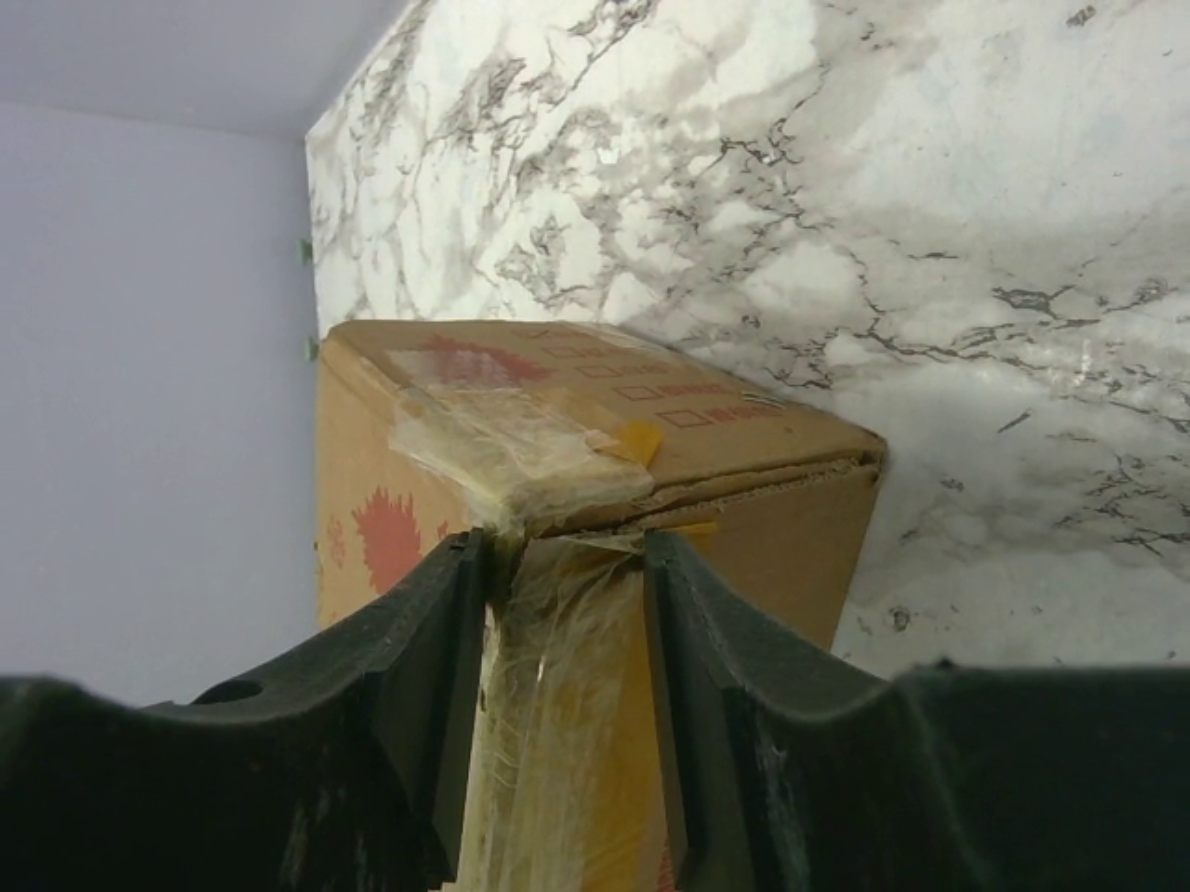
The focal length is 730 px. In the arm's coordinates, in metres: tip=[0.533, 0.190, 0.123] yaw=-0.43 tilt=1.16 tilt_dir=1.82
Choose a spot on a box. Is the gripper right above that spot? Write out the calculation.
Box: at (564, 437)
Where the gripper would land: (815, 509)
Offset right in the image ~ -0.010 m
Offset up in the image ~ 0.022 m
Image right, in the arm's axes = (cos(yaw), sin(yaw)) = (cos(-0.43), sin(-0.43)) = (0.909, -0.417)
Image up, in the arm's axes = (-sin(yaw), cos(yaw)) = (0.417, 0.909)
Move = offset right * image right + offset up * image up = -0.010 * (0.909, -0.417) + 0.022 * (0.417, 0.909) = (0.000, 0.024) m
New position = tip + move = (0.533, 0.190) + (0.000, 0.024) = (0.533, 0.214) m
Distance to move = sqrt(0.000**2 + 0.024**2) = 0.024 m
Lined up (within 0.02 m)? 0.024 >= 0.02, so no
